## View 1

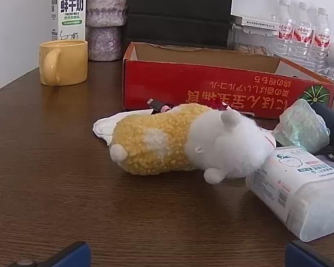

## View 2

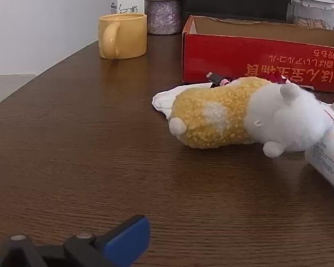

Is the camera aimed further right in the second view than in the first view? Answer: no
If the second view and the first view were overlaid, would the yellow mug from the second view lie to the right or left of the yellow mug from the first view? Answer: right
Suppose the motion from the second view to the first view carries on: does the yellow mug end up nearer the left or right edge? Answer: left
